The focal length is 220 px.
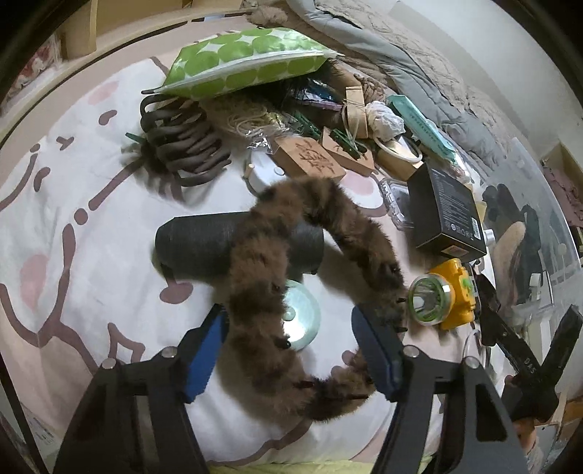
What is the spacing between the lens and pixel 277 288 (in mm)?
102

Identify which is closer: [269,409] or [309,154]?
[269,409]

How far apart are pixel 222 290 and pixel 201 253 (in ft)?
0.099

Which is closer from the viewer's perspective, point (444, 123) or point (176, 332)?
point (176, 332)

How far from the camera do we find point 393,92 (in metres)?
0.547

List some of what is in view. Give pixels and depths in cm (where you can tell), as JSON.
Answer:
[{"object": "patterned sheet", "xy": [73, 291]}, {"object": "green dotted pouch", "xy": [244, 58]}, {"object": "black box", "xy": [445, 215], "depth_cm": 19.1}]

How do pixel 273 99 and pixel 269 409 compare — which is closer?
pixel 269 409

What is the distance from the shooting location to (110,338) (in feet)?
0.292

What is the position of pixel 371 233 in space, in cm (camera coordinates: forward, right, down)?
(15.2, 5.9, -1.2)

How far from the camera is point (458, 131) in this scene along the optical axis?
0.566 m

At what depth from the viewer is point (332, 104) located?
0.804 feet

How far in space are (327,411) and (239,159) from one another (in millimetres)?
212

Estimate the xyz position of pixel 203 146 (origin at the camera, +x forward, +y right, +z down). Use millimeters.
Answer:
(151, -67, -81)

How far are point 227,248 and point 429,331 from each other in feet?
0.684

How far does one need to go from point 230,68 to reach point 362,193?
0.189 metres

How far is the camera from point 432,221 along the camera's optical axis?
199 millimetres

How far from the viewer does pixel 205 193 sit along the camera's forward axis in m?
0.168

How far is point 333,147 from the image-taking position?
9.89 inches
